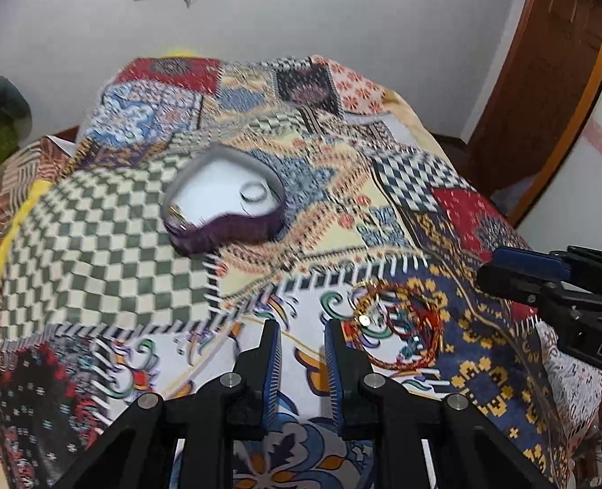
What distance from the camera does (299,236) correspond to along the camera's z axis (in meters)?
0.202

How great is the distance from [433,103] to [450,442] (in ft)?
6.817

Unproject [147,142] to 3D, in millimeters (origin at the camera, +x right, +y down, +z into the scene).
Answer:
(-235, -160, 352)

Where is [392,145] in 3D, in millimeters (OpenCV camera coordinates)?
(144, -158, 400)

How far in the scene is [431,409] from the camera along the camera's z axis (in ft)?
0.200

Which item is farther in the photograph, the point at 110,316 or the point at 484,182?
the point at 484,182

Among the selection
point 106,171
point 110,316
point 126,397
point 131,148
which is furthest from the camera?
point 131,148

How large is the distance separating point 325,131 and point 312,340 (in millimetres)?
349

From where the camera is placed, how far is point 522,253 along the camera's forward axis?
0.134m

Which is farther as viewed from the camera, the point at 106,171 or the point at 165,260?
the point at 106,171

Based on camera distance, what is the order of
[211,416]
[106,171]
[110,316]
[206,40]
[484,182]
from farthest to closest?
[484,182] → [206,40] → [106,171] → [110,316] → [211,416]

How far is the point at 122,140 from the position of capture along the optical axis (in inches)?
13.68

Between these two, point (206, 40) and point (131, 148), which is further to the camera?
point (206, 40)

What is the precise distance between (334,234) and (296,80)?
1.916ft

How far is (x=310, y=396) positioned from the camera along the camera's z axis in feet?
0.399

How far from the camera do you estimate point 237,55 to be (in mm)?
1094

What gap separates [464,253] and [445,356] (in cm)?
14.4

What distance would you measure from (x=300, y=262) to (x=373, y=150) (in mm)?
262

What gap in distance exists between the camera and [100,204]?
20.8cm

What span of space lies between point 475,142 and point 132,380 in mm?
2351

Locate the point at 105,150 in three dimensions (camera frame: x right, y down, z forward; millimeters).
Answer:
(-289, -143, 312)

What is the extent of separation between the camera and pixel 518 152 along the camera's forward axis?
1342 mm

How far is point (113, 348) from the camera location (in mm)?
142
